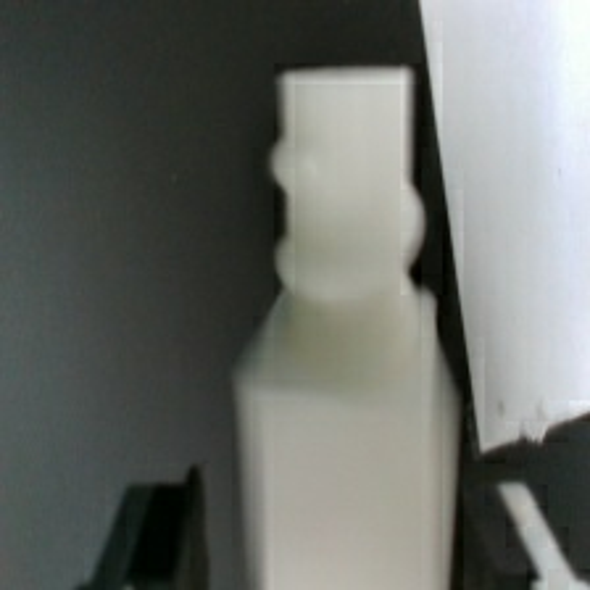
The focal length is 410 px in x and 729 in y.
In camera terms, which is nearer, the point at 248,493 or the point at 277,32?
the point at 277,32

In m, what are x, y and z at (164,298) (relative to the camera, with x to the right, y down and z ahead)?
(-0.033, 0.001, 0.103)

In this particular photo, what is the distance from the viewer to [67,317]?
108 millimetres

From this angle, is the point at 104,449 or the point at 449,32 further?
the point at 104,449

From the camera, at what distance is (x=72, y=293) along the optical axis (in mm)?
107

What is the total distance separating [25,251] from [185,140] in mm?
48

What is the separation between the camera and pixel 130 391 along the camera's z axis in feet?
0.359

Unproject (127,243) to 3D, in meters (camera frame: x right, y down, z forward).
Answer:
(-0.042, -0.006, 0.102)

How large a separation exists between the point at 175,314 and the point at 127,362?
1.6 centimetres

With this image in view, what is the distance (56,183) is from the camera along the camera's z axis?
102 mm

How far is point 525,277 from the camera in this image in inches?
3.47

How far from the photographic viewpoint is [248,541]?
0.112 m

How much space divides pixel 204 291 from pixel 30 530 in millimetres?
74

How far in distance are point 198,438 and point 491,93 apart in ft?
0.269

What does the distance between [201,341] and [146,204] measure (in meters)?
0.023

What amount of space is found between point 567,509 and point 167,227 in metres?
0.101

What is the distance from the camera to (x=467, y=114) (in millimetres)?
84

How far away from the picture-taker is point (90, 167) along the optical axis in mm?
100

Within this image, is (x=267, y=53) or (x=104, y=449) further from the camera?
(x=104, y=449)

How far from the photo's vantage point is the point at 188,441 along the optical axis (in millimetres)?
109

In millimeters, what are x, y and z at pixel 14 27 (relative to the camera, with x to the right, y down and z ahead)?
(-66, -34, 96)
